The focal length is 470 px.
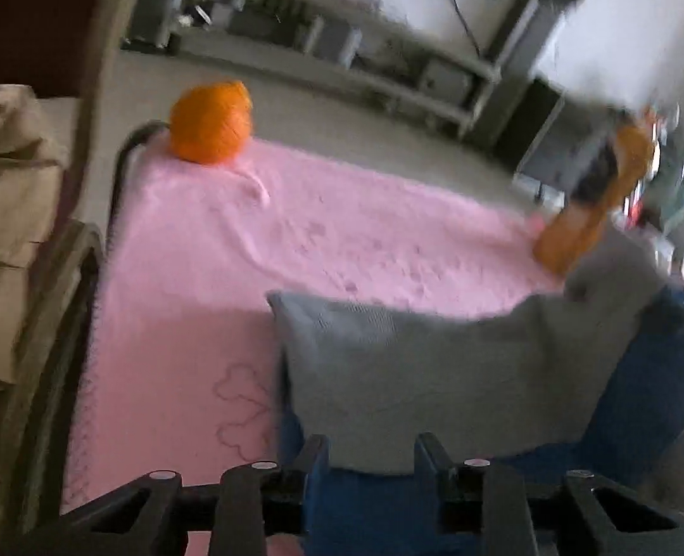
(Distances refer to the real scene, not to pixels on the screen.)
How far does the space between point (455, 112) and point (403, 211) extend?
78.48 inches

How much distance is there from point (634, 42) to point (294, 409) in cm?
319.3

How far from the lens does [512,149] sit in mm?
2451

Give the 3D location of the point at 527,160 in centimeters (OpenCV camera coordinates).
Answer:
(99.1, -66.3, 237.4)

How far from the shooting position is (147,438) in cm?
24.6

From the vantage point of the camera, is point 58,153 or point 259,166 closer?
point 58,153

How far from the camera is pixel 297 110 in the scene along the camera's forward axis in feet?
6.49

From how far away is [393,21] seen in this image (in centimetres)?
207.4

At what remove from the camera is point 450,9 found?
219.6 centimetres

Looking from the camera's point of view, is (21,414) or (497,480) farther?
(21,414)

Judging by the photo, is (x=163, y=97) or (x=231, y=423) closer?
(x=231, y=423)

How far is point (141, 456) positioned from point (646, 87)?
344.0 cm

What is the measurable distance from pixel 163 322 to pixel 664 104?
315.8 cm

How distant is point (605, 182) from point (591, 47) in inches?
96.11

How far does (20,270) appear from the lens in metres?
0.24

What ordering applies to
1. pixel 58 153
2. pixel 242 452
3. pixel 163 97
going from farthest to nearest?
1. pixel 163 97
2. pixel 58 153
3. pixel 242 452

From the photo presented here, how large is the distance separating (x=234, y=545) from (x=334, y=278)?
0.38m

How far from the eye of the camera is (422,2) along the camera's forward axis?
215.9 cm

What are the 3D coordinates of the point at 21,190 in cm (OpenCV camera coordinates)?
(-22.7, -6.8, 27.3)

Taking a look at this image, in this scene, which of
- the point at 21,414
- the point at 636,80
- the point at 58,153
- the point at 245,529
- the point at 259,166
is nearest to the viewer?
the point at 245,529

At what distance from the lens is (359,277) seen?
455 mm

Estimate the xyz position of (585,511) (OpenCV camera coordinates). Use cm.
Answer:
(4.4, 4.1, 6.9)

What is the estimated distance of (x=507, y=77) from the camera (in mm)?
2300
